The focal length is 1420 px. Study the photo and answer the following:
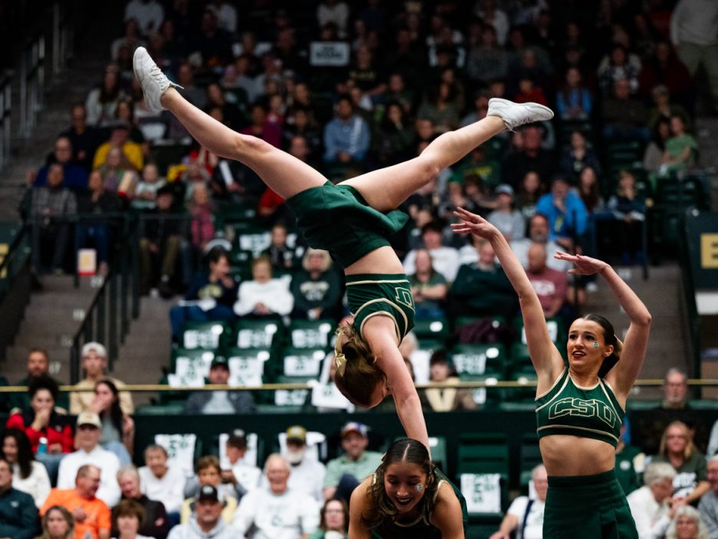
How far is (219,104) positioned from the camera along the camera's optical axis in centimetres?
1614

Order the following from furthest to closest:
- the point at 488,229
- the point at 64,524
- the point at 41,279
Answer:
the point at 41,279
the point at 64,524
the point at 488,229

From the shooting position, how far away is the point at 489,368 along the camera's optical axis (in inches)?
490

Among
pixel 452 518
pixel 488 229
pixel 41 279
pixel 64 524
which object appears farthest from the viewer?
pixel 41 279

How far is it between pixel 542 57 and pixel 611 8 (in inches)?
59.1

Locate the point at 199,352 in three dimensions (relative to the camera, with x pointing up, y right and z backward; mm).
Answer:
(-753, -1461, -12955)

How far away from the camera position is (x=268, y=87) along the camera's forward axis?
55.1 feet

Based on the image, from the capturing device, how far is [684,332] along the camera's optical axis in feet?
45.7

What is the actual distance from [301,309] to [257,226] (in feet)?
5.63

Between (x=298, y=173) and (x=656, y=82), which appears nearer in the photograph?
(x=298, y=173)

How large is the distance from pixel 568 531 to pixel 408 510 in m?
1.00

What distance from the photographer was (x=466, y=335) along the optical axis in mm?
12772

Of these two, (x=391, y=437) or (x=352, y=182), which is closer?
(x=352, y=182)

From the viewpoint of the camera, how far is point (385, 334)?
6050 millimetres

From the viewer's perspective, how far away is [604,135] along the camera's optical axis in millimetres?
16022

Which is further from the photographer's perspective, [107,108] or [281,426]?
[107,108]

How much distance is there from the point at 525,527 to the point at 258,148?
4743 millimetres

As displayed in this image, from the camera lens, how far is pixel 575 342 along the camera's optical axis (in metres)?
5.99

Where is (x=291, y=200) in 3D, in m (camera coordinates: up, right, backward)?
(0.31, -0.31, -6.44)

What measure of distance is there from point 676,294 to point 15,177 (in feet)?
26.4

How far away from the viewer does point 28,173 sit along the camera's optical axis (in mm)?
16143

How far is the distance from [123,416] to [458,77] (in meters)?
6.97

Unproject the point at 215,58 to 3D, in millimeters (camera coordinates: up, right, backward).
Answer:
(2661, -1808, -17961)
